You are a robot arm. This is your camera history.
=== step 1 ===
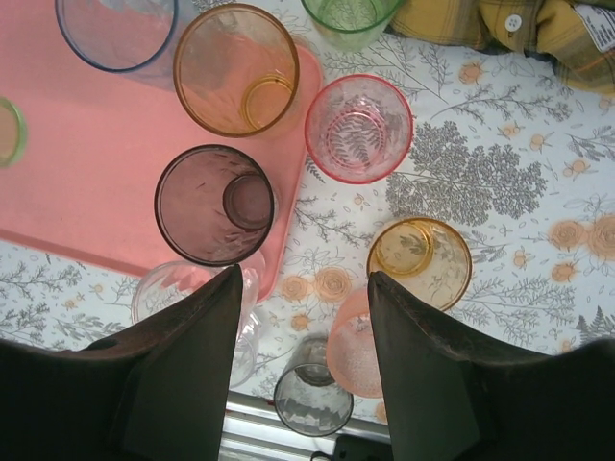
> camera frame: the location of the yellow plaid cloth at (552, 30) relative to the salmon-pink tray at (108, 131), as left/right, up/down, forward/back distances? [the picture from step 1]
40.6 centimeters right, 5.4 centimeters up and 10.2 centimeters back
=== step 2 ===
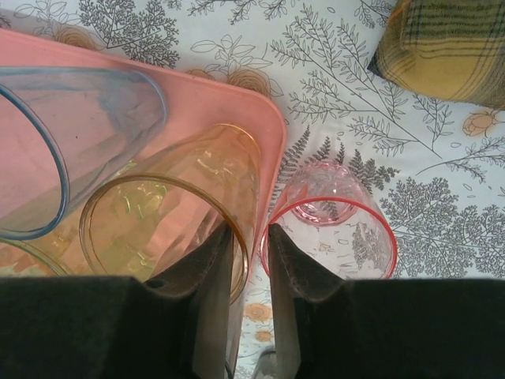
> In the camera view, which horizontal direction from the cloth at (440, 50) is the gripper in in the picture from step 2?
left
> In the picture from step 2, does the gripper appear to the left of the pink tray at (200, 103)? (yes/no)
no
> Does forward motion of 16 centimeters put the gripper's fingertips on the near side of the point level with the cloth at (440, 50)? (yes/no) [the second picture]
no
